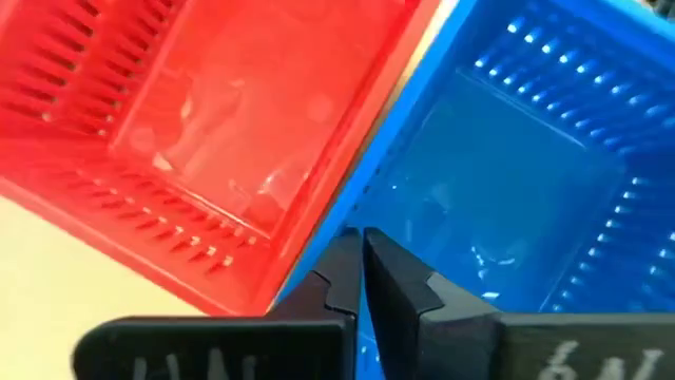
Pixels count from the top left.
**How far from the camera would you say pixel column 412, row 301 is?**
approx. 6.3cm

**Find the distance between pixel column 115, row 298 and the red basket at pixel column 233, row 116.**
approx. 13.9cm

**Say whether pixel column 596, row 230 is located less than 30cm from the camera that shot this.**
yes

